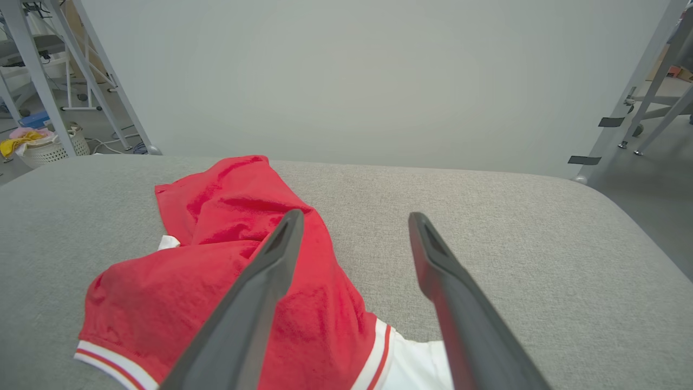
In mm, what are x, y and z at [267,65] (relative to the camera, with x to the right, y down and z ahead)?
(-173, -284, 584)

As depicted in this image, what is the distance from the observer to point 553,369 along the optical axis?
19.8cm

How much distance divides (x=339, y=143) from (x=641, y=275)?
565 millimetres

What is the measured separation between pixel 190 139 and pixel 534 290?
0.846 m

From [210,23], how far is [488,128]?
2.102ft

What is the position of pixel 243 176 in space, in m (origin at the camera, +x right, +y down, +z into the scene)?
(-0.130, -0.021, 0.337)

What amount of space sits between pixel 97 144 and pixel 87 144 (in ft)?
0.367

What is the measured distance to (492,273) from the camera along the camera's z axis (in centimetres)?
26.6

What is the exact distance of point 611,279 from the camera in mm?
260

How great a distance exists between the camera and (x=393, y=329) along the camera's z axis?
0.215m

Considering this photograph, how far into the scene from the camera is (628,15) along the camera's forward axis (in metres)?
0.415

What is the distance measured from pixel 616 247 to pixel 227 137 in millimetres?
802

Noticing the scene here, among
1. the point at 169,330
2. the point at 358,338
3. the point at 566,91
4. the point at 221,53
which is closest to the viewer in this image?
the point at 358,338

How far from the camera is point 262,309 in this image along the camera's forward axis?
0.069 meters

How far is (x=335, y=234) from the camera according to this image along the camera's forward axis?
0.310 meters

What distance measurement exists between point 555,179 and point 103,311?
0.603 meters

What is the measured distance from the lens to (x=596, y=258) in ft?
0.923

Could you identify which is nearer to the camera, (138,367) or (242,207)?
(138,367)

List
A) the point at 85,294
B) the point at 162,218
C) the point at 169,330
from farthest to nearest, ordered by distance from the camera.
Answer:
the point at 162,218
the point at 85,294
the point at 169,330

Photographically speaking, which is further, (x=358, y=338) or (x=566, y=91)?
(x=566, y=91)

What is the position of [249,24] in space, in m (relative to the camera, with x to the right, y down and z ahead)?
(-0.197, -0.349, 0.538)

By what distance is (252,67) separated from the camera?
0.594 m

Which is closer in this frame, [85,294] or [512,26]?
[85,294]
